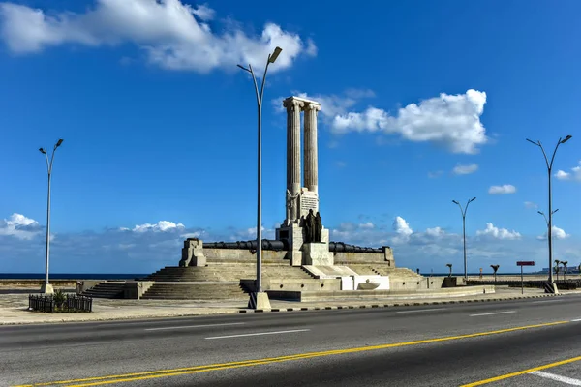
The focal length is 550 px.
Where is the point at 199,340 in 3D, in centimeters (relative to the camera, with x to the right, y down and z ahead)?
(-204, 331, 1248)

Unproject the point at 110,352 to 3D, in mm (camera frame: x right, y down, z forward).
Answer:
(-3408, 3022, 10500)

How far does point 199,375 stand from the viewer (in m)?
8.27

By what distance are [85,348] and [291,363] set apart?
449 cm

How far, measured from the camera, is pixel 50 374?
8266 millimetres

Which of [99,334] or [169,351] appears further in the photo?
[99,334]

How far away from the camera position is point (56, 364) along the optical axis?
30.2 ft

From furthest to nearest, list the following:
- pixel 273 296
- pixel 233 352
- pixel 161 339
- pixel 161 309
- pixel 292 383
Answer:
pixel 273 296
pixel 161 309
pixel 161 339
pixel 233 352
pixel 292 383

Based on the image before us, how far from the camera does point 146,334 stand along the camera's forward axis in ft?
45.3

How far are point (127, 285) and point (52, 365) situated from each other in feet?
87.9

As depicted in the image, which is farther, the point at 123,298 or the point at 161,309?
the point at 123,298

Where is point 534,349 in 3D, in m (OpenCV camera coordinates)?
(4.92, 3.16, 11.17)

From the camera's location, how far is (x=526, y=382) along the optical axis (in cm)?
789

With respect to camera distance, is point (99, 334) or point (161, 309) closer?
point (99, 334)

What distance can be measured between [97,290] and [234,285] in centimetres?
1016

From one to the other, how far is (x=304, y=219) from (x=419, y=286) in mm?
13077

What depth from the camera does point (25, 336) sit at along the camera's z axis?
13844mm

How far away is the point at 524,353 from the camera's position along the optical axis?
10.7 m

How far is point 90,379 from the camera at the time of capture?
7.90 metres

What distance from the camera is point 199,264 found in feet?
140

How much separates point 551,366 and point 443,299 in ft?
81.0

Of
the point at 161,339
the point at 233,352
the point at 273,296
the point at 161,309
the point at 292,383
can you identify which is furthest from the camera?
the point at 273,296

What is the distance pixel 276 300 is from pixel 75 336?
1816 centimetres
